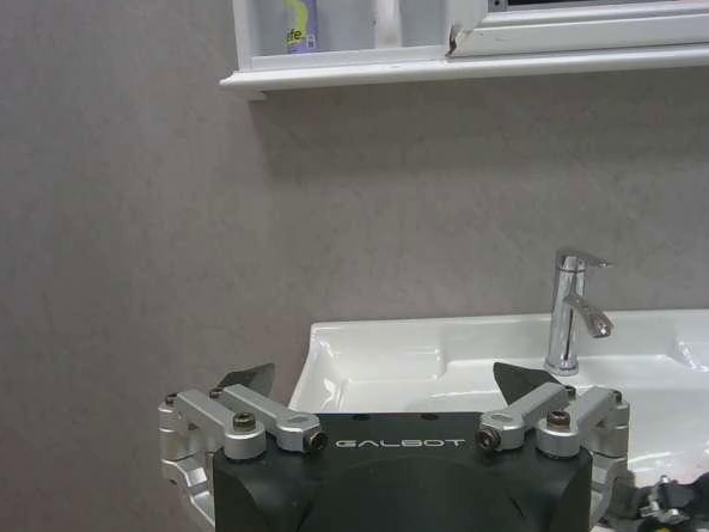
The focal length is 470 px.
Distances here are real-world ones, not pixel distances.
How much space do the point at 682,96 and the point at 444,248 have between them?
0.411 meters

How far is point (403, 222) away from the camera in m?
0.743

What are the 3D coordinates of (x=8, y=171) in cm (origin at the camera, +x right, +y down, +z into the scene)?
(-55.9, -15.3, 76.1)

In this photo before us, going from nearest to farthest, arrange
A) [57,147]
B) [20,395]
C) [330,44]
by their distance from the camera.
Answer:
[330,44] < [57,147] < [20,395]

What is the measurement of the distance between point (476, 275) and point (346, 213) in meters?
0.232

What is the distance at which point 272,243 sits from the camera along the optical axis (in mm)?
762

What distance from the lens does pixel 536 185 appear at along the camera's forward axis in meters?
0.718

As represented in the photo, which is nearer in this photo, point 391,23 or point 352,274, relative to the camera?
point 391,23

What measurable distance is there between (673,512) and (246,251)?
0.644m

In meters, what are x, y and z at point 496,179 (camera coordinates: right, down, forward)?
(0.220, -0.133, 0.719)

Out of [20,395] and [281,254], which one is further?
[20,395]

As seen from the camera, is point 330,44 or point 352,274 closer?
point 330,44

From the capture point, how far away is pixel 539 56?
22.68 inches

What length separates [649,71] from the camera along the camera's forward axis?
67.1 cm

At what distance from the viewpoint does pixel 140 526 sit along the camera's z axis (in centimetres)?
91.0

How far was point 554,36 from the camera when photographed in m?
0.567

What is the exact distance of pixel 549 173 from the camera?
0.713 metres

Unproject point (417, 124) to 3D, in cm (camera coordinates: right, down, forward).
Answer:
(9.6, -21.3, 70.7)

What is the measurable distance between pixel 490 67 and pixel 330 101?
0.243 meters

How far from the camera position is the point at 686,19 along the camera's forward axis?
55.5 centimetres

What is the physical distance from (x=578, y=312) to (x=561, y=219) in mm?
172

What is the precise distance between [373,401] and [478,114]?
1.479ft

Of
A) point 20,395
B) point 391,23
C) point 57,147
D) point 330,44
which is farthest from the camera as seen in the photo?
point 20,395
